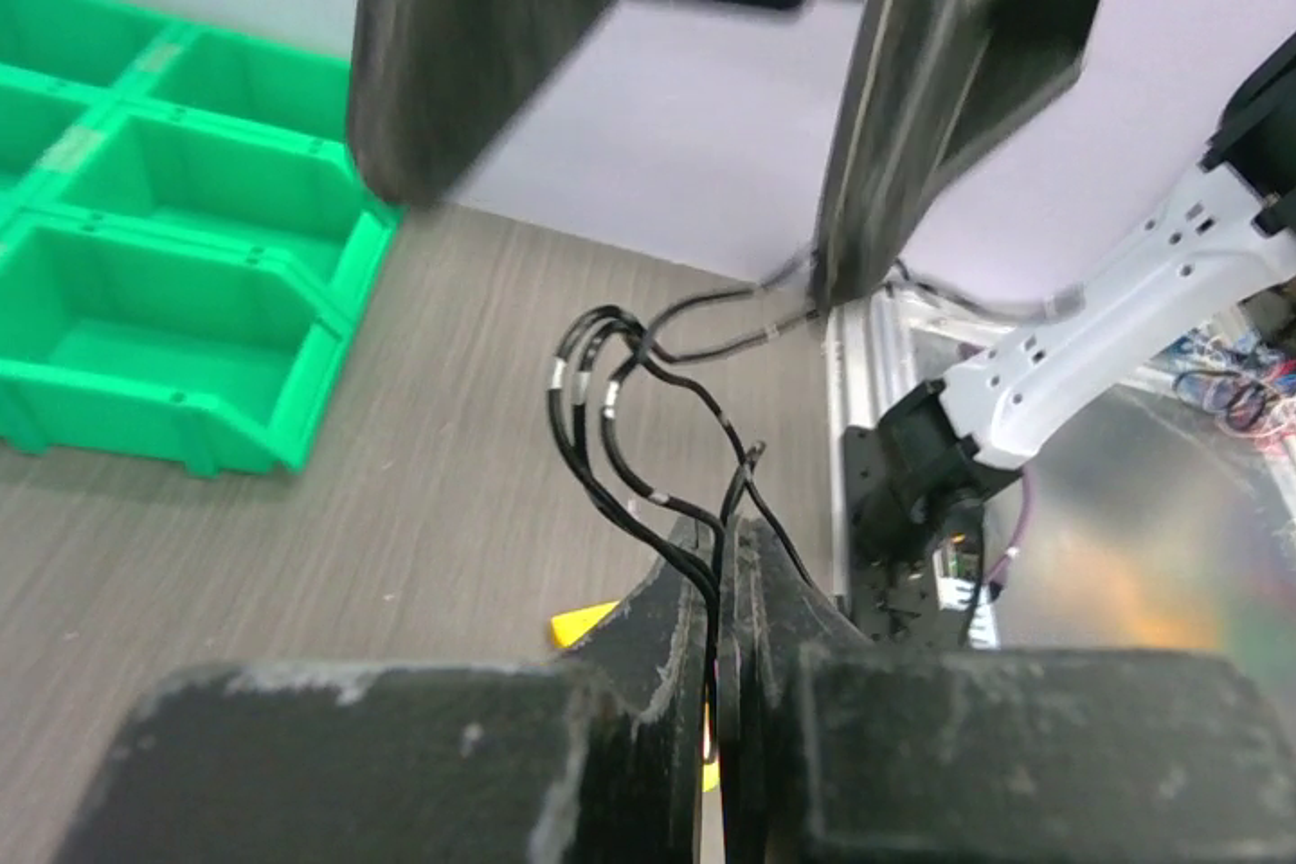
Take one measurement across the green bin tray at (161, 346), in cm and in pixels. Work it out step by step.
Real span: about 13.1 cm
Edges: (143, 456), (172, 243)
Span in pixels = sqrt((172 - 143)^2 + (456 - 243)^2) = 215 px
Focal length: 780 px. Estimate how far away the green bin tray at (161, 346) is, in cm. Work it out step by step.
Depth = focal length * real span / span in pixels = 780 * 13.1 / 215 = 47.5 cm
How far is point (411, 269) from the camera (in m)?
0.63
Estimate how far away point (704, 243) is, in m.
0.75
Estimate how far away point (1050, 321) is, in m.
0.46
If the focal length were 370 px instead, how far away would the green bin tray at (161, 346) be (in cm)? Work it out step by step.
Depth = focal length * real span / span in pixels = 370 * 13.1 / 215 = 22.5 cm
